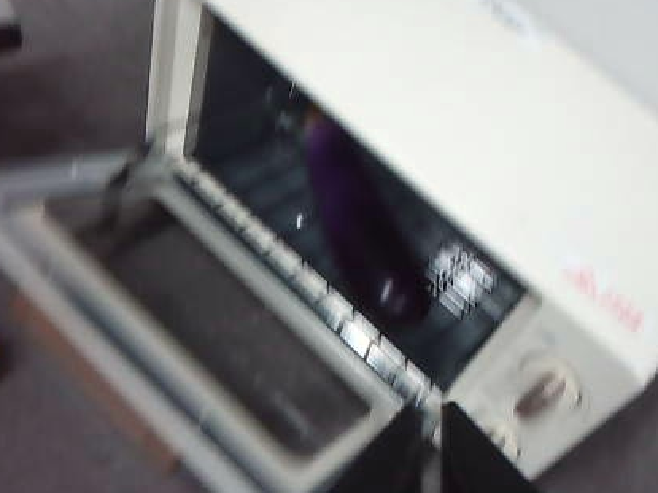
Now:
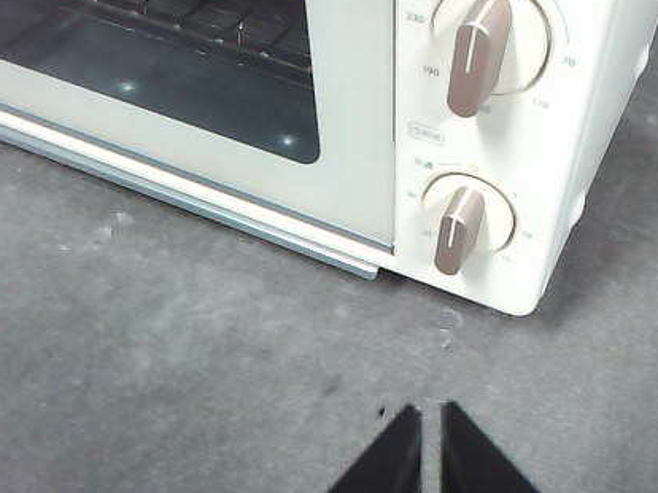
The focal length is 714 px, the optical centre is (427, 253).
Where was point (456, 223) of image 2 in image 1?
hidden
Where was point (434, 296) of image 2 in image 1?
hidden
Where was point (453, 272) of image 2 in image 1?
hidden
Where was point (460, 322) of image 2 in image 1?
hidden
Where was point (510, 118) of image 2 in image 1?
[542, 418]
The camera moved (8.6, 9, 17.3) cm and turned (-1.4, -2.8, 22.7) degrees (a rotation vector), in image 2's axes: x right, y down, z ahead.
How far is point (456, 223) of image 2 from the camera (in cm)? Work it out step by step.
Match in image 1: hidden, so can't triangulate
Estimated depth ≈ 24.7 cm
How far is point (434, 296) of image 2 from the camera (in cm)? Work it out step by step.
Match in image 1: hidden, so can't triangulate
Estimated depth ≈ 33.9 cm
